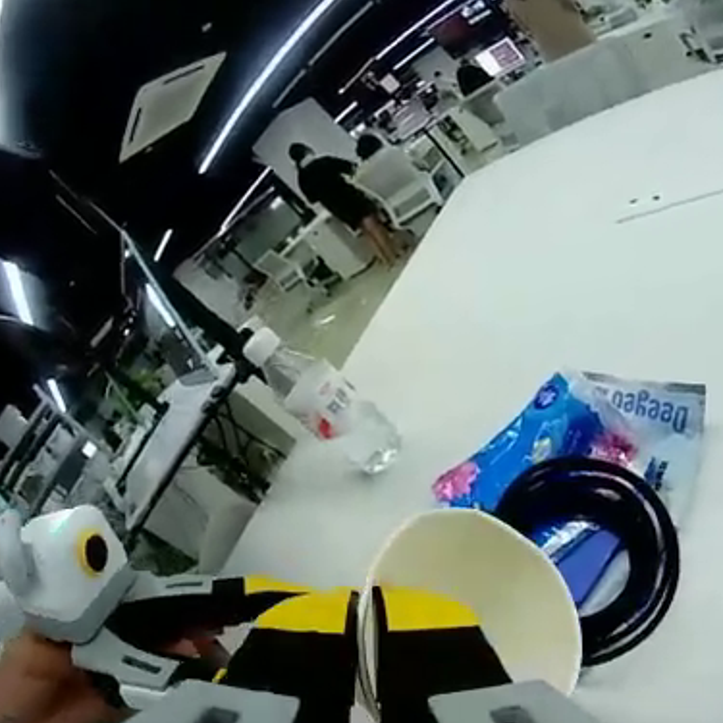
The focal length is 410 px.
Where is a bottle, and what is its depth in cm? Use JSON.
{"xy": [311, 388], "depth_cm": 35.2}
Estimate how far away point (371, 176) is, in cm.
271.2
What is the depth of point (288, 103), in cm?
427.7
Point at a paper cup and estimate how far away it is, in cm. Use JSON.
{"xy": [465, 556], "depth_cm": 12.0}
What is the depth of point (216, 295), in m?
5.194
